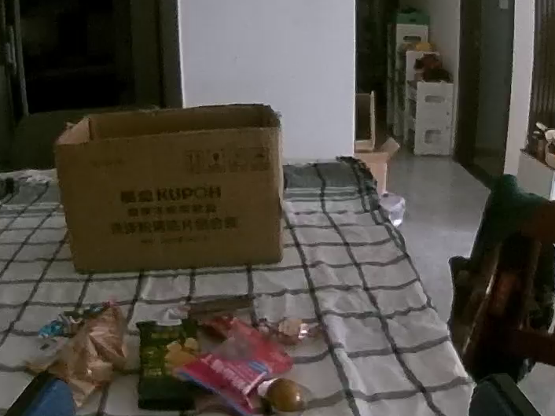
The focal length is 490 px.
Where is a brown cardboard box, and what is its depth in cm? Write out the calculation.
Position in the image: (162, 189)
Edges: (60, 193), (282, 182)
Apparent span = √((282 - 60)² + (193 - 182)²) = 222 px
True span ≈ 22.9 cm
Distance from the camera = focal length × true span / apparent span = 490 × 22.9 / 222 = 50.5 cm
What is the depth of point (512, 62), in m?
2.506
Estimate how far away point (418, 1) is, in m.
4.009
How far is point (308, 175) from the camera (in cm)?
81.7
